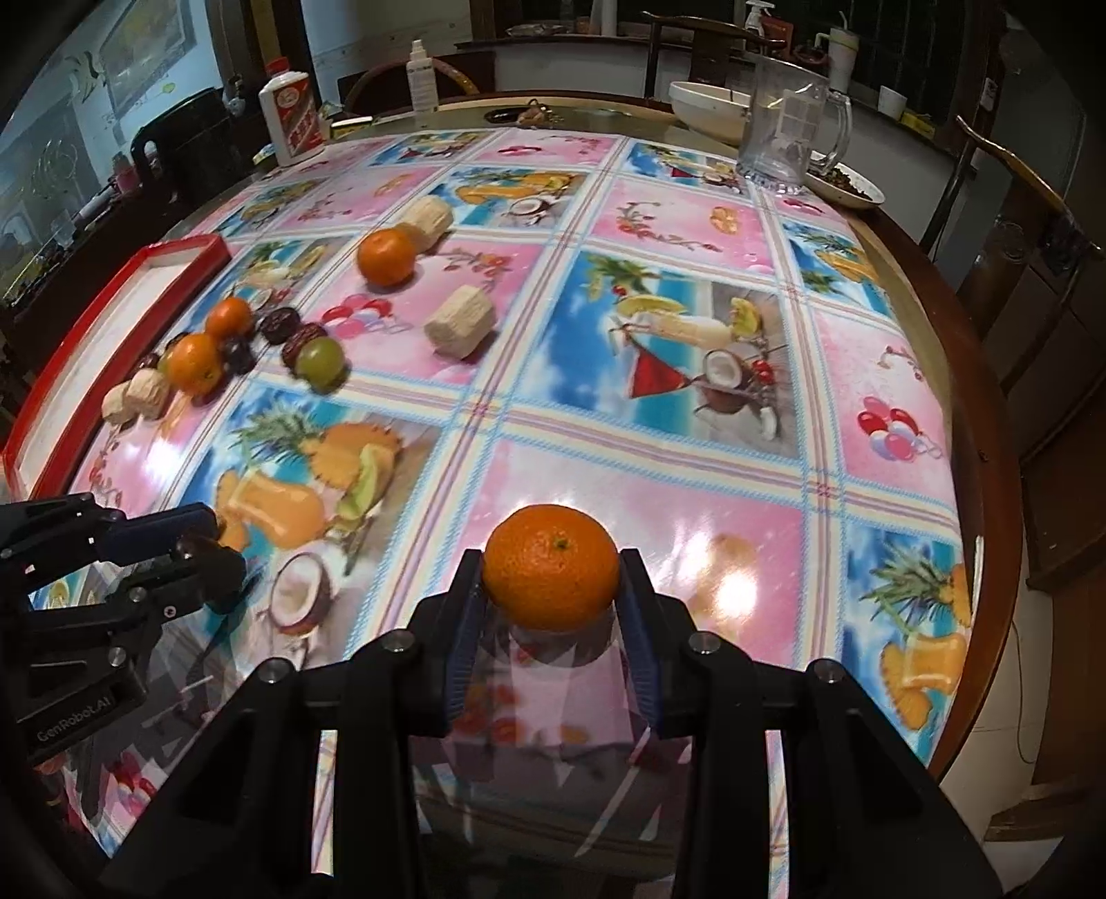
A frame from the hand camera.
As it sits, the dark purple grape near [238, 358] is 1.7 cm tall.
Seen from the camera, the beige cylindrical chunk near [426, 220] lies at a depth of 23.2 cm.
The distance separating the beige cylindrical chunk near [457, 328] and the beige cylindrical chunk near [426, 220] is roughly 11.5 cm.
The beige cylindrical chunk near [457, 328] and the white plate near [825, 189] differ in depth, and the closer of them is the beige cylindrical chunk.
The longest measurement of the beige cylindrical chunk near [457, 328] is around 3.4 cm.
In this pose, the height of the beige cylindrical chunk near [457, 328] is 2.5 cm.
